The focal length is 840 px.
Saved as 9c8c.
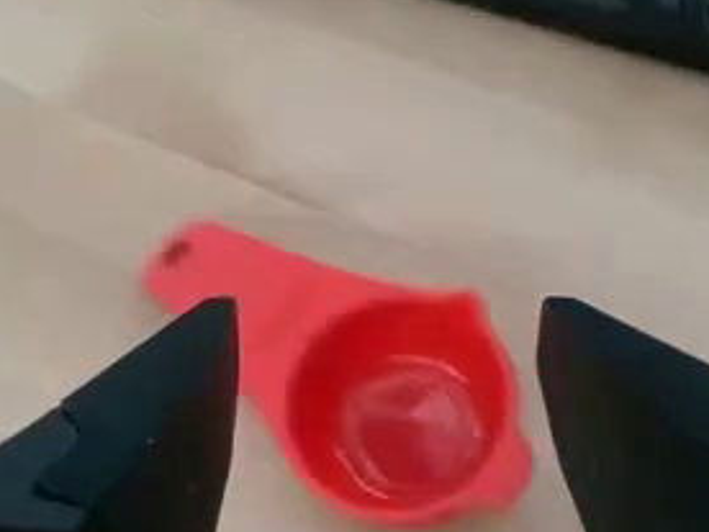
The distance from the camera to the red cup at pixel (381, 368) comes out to 10 inches.
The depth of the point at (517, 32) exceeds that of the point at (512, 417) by 4 inches.
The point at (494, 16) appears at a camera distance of 13 inches.
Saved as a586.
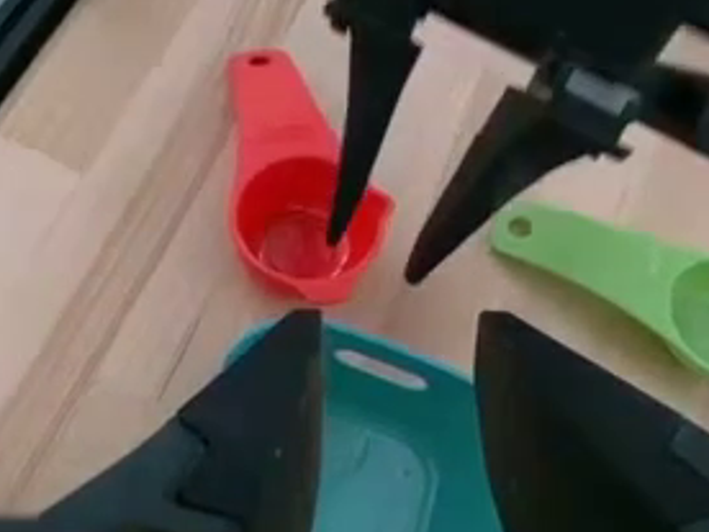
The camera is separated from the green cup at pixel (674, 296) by 15 inches.
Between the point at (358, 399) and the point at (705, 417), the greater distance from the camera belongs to the point at (705, 417).
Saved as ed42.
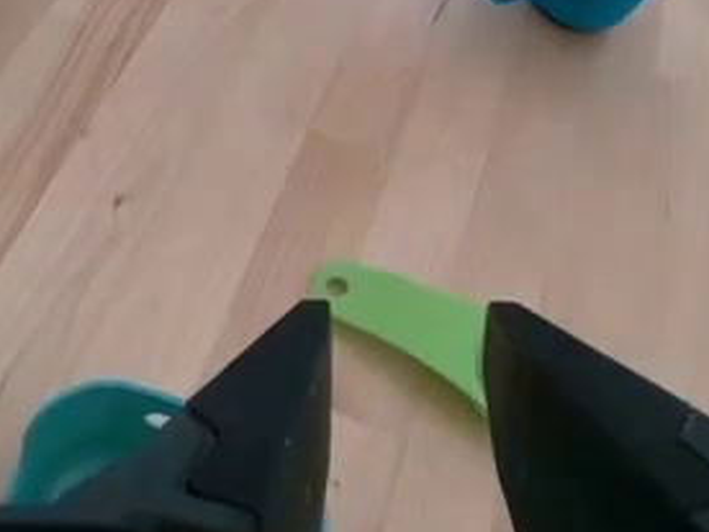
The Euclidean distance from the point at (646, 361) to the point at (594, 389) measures 15 inches.
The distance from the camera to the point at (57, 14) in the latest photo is 16 inches.
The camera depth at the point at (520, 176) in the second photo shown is 10 inches.
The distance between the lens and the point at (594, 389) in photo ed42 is 3 inches.
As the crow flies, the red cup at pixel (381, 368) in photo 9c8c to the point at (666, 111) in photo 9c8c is 6 inches.
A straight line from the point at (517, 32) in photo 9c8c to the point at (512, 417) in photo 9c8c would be 6 inches long.
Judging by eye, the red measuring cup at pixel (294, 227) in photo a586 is 14 inches from the camera.
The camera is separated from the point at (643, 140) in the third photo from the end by 12 inches.
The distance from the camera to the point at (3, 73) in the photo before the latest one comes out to 15 inches.
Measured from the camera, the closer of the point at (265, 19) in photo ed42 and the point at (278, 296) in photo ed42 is the point at (278, 296) in photo ed42.
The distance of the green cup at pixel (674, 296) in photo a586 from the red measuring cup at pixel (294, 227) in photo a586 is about 7 inches.
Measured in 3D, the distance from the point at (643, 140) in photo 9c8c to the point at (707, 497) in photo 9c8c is 9 inches.
